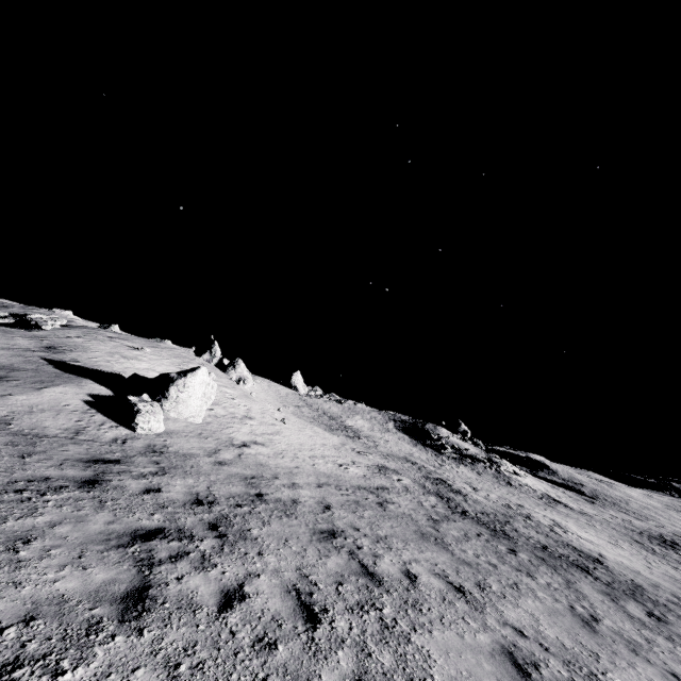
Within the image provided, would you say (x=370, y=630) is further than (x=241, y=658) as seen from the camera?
Yes

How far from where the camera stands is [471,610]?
20.7ft

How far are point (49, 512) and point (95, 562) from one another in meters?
1.65

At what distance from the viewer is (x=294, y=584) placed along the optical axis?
205 inches

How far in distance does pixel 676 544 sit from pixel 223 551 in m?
41.4

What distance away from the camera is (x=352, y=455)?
2205cm

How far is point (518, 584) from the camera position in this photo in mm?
8641

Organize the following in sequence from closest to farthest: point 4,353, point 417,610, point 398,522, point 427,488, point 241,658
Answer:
point 241,658, point 417,610, point 398,522, point 4,353, point 427,488

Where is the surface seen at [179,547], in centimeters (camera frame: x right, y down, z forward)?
(-253, 325, 534)

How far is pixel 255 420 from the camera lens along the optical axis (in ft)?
67.6

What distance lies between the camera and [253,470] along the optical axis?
12047 millimetres

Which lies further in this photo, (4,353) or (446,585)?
(4,353)

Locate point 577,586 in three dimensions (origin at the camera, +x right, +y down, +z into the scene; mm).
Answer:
(6991, 7274, 10055)

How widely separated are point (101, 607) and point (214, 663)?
53.0 inches

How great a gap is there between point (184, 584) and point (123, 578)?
0.72m

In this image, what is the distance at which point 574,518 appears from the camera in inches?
1078

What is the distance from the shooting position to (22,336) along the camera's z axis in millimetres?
16719

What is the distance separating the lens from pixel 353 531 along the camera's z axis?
8.83m

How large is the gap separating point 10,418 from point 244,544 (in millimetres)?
8027

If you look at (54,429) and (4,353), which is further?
(4,353)

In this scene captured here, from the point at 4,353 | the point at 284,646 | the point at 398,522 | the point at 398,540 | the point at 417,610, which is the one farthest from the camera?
the point at 4,353

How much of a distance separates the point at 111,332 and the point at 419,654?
27778mm

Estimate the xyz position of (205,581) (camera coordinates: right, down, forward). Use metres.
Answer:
(-1.83, 3.27, 4.62)
